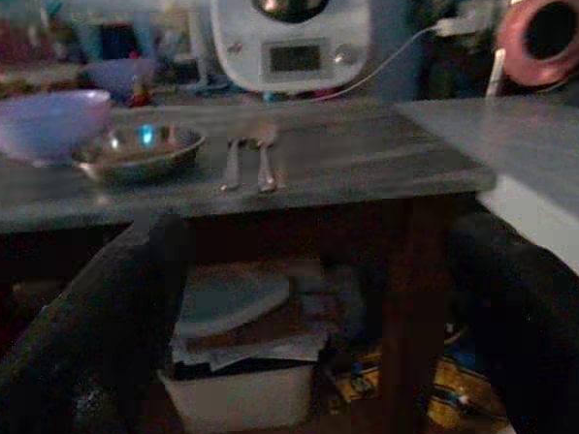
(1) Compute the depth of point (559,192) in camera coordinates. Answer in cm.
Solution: 31.5 centimeters
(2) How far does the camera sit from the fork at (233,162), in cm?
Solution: 42.5 centimeters
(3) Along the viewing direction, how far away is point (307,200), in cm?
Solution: 35.8 centimeters
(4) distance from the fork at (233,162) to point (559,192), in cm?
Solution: 30.1 centimeters
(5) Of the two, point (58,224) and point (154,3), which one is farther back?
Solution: point (154,3)
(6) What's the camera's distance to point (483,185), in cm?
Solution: 35.6 centimeters
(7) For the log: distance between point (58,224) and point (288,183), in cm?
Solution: 21.0 centimeters
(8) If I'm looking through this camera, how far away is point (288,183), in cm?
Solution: 37.6 centimeters
